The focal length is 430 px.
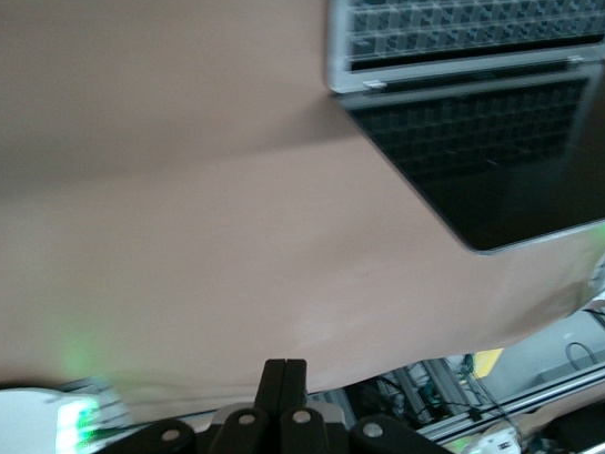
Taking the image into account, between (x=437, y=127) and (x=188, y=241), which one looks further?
(x=188, y=241)

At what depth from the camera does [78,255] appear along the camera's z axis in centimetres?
39.0

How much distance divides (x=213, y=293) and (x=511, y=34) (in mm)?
392

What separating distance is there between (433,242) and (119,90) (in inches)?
16.05

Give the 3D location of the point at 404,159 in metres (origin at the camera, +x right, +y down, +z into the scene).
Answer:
(0.068, -0.045, 0.282)

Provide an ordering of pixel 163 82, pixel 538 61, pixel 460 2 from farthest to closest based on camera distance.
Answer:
pixel 538 61 → pixel 460 2 → pixel 163 82

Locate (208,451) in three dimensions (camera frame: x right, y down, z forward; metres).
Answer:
(-0.023, 0.054, 0.104)

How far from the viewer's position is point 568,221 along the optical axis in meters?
0.234

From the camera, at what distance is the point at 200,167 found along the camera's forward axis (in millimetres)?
370

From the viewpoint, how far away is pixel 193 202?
392 mm

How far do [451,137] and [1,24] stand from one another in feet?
0.972

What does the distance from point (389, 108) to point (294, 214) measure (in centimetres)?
15.2

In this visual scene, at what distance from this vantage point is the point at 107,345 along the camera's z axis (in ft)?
1.587

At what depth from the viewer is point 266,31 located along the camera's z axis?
313mm

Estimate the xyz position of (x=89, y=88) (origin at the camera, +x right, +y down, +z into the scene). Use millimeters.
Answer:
(-148, -97, 300)

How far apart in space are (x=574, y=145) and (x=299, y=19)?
0.217 meters

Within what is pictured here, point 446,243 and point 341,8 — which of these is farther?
point 446,243

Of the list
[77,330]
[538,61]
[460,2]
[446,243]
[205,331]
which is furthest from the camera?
[446,243]

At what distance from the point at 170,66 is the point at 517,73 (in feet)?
1.016

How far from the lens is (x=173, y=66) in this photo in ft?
1.010

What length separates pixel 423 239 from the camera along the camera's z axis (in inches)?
21.36

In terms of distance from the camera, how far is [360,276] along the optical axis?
55.3 cm

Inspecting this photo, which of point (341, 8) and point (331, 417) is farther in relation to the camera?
point (341, 8)
